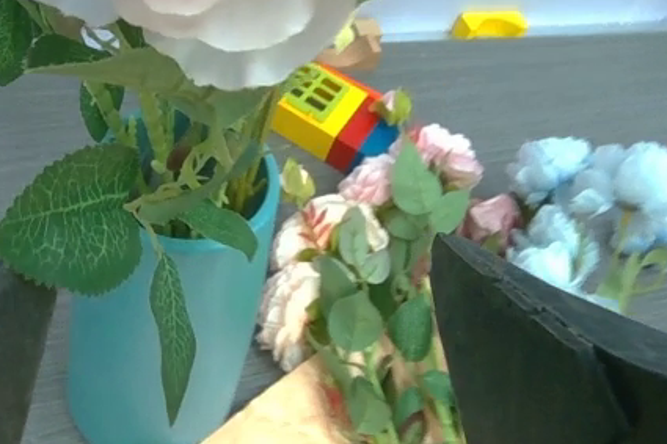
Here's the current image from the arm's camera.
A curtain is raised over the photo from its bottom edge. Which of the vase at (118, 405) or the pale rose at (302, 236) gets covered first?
the vase
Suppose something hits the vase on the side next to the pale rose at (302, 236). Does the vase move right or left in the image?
left
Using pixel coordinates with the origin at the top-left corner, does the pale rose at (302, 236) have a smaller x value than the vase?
no
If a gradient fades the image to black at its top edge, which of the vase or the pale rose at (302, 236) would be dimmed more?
the pale rose
